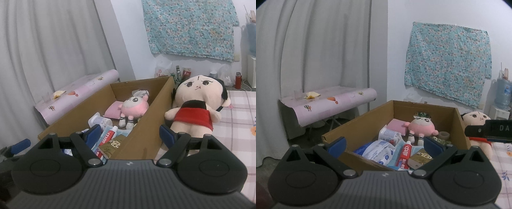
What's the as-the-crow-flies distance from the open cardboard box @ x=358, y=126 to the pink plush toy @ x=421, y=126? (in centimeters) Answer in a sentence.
I'd say 20.3 cm.
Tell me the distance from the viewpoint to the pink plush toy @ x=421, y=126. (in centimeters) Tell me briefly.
Somewhere near 38.5 cm.
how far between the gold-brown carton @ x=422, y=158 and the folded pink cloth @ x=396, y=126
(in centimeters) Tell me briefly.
About 20.6 cm apart.
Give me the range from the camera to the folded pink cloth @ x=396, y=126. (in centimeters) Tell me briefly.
Estimated at 46.3 cm.
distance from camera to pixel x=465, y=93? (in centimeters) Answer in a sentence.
That's 146.3 cm.
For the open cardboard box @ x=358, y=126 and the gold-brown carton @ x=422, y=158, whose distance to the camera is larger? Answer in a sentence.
That would be the open cardboard box.
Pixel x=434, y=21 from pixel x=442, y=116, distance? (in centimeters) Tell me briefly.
approx 189.3 cm
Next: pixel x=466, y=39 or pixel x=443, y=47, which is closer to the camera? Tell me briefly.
Pixel x=466, y=39, I think.
